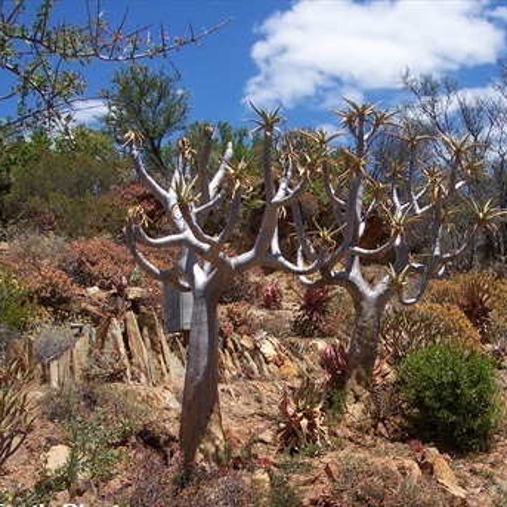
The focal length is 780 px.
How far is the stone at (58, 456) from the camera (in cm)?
752.1
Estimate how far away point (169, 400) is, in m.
9.52
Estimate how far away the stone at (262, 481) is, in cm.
739.5
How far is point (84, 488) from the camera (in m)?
6.80
